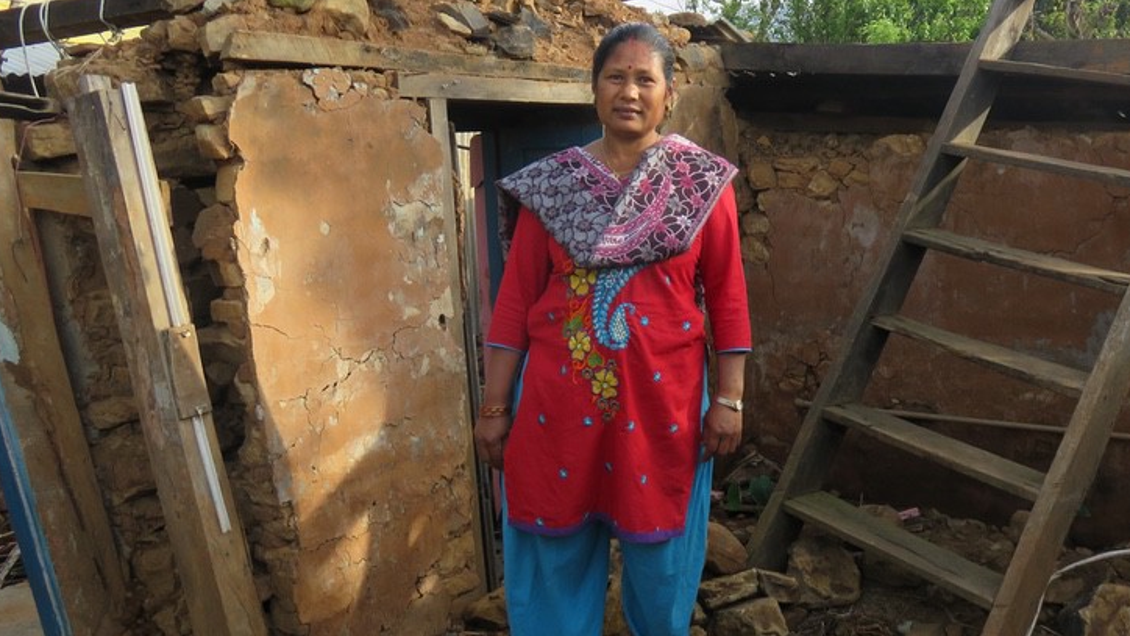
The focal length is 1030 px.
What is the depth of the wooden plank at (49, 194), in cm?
256.8
